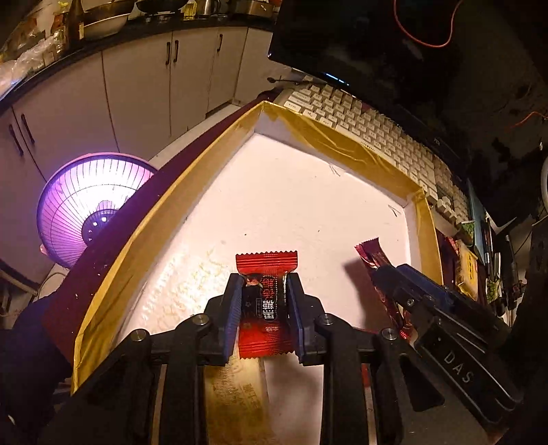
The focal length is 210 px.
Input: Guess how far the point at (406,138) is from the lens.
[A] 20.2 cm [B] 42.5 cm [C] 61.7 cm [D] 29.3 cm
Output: D
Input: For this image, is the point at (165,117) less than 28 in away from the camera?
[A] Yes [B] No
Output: B
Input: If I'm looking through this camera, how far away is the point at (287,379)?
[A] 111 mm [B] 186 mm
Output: A
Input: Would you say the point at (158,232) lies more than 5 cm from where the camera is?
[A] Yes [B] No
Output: A
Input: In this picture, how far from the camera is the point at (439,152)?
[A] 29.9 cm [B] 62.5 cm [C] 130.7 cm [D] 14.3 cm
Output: A
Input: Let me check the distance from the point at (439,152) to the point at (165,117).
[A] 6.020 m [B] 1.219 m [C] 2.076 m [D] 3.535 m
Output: B
